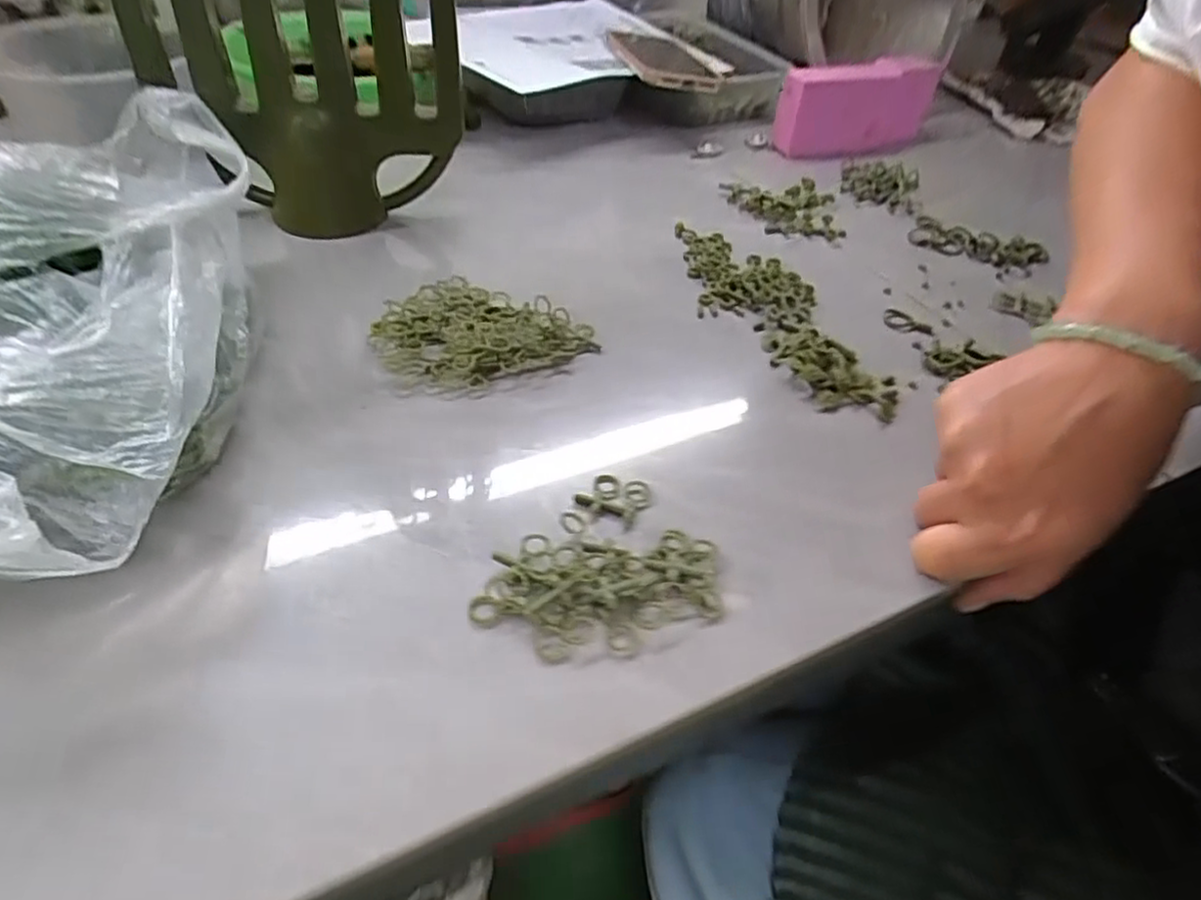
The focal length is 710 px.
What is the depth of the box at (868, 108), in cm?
67.2
